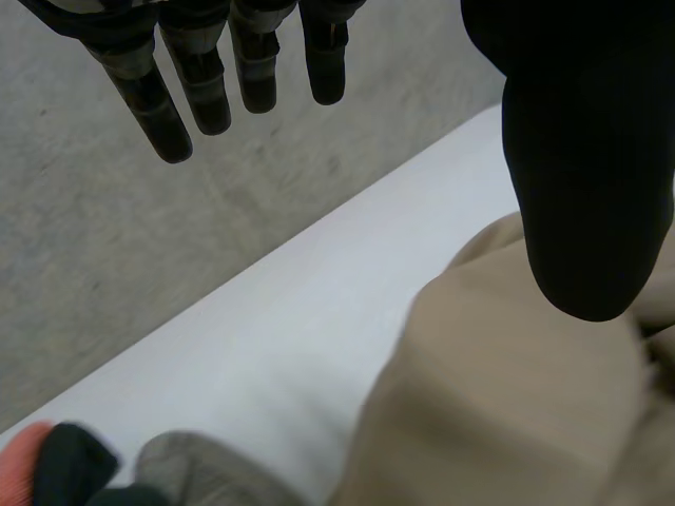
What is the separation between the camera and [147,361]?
531mm

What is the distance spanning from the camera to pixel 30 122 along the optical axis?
49.8 cm

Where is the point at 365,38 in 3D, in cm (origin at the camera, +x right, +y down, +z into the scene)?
(4.8, -39.0, 73.5)

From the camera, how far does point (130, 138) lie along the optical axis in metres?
0.56

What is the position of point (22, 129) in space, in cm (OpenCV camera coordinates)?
(-38.2, -15.4, 49.6)

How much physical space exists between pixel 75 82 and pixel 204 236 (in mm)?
255

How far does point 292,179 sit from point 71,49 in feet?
1.13

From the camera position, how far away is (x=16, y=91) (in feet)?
1.60

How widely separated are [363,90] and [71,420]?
669 mm

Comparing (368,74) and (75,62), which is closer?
(75,62)

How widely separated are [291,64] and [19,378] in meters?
0.59

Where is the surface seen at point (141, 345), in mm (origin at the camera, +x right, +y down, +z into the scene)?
(-272, 123, 570)

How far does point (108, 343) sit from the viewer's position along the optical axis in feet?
1.92

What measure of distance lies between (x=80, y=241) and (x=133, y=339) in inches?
6.21

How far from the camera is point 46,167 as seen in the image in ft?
1.69

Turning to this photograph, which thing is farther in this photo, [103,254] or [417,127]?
[417,127]

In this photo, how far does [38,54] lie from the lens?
48.9 centimetres

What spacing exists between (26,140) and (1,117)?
3.3 centimetres

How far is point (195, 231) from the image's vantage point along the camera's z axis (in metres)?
0.63

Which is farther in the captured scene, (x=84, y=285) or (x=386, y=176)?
(x=386, y=176)

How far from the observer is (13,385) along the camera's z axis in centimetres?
53.1
